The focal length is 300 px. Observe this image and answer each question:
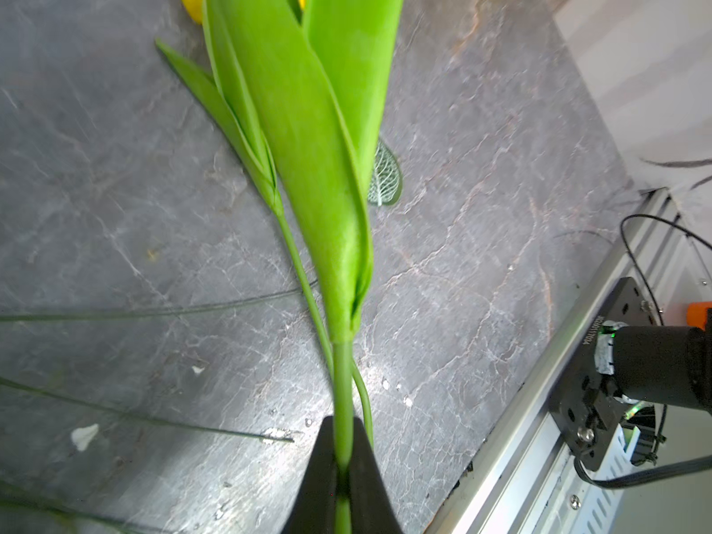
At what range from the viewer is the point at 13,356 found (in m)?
0.116

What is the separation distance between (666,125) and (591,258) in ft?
0.855

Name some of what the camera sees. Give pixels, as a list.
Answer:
- held yellow tulip (321, 184)

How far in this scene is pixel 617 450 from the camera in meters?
0.293

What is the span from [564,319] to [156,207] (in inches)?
13.74

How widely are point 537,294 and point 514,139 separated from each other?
0.148 metres

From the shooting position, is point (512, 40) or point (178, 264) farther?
point (512, 40)

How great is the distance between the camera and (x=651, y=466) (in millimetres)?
316

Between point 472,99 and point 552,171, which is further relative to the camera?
point 552,171

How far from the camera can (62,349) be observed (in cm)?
12.4

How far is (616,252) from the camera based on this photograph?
0.367 m

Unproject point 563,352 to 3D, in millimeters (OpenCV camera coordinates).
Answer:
(187, 73, 284)

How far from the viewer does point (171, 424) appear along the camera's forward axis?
13.9 cm

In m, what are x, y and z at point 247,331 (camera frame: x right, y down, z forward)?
(-0.061, 0.033, 0.162)

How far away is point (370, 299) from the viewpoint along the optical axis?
0.664 ft

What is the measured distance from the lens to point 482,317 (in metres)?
0.249

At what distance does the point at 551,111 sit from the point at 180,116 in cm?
38.9

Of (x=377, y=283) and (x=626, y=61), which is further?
(x=626, y=61)
